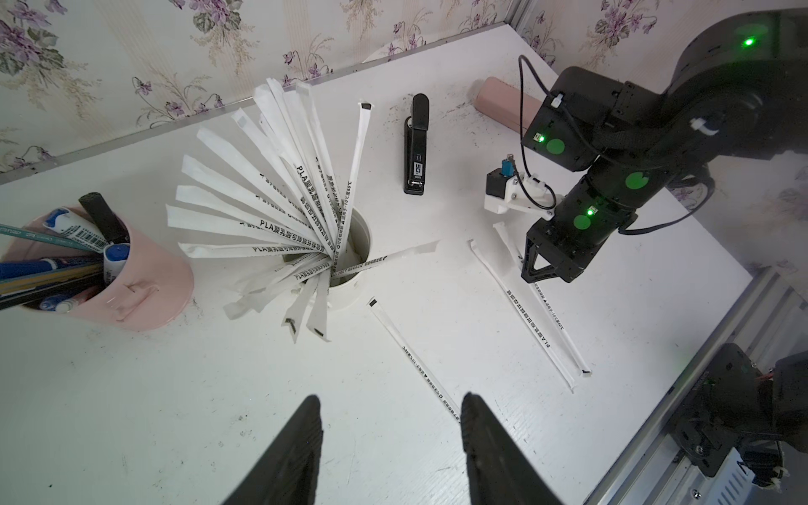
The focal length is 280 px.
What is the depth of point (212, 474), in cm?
29.5
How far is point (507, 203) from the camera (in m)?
0.352
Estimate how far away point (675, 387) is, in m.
0.421
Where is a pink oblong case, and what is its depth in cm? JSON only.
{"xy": [502, 101], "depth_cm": 53.7}
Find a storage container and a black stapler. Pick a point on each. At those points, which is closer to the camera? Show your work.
Storage container: at (365, 245), depth ≈ 31.5 cm
Black stapler: at (417, 144), depth ≈ 44.4 cm
Depths: 31.5 < 44.4
Closer: storage container
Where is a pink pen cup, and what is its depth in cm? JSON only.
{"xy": [144, 279], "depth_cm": 27.0}
